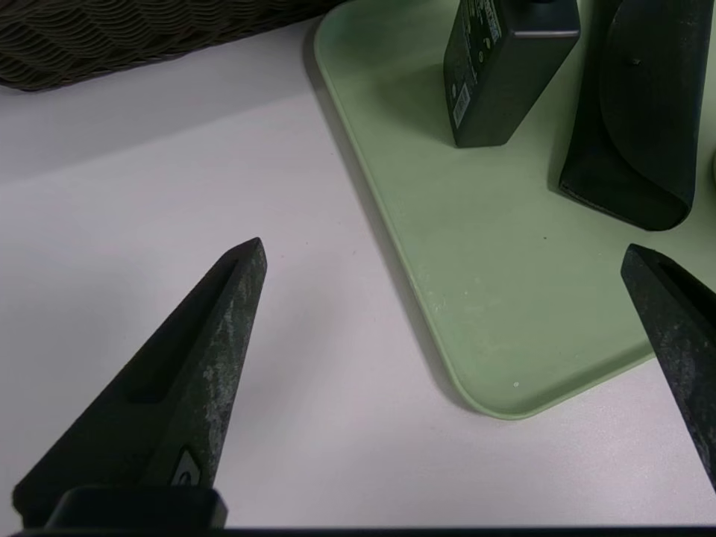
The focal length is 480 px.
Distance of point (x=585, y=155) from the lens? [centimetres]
Approximately 26.8 cm
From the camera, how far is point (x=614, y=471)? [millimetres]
Approximately 249 mm
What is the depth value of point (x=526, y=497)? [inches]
Approximately 9.7 in
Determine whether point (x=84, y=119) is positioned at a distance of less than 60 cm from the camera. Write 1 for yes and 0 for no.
1
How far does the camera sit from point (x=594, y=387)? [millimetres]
Approximately 260 mm
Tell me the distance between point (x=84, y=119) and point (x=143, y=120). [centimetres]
Approximately 3.3 cm
